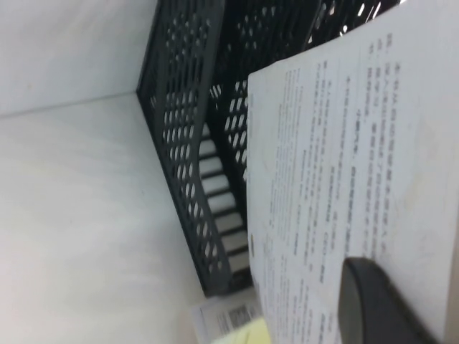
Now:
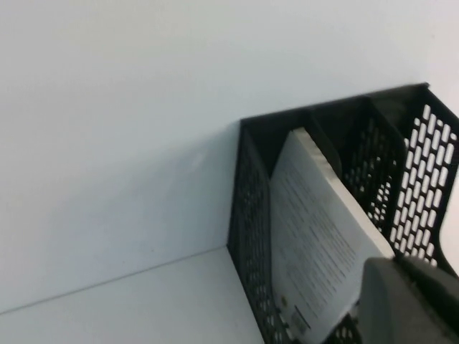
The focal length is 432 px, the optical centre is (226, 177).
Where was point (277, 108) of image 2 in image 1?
out of view
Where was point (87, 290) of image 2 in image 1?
out of view
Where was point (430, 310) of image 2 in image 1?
on the gripper
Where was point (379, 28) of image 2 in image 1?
out of view
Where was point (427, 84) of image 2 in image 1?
out of view
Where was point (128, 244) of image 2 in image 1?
out of view
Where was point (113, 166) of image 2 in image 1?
out of view
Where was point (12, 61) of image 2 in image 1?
out of view
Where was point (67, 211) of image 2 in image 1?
out of view
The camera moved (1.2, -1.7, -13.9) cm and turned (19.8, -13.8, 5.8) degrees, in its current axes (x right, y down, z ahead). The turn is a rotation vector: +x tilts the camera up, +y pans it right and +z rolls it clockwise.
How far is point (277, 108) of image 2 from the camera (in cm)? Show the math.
Match in image 1: out of view, so can't triangulate
Depth by eye ≈ 52.9 cm
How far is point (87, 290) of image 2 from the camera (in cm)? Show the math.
Match in image 1: out of view, so can't triangulate
Depth by eye ≈ 65.2 cm
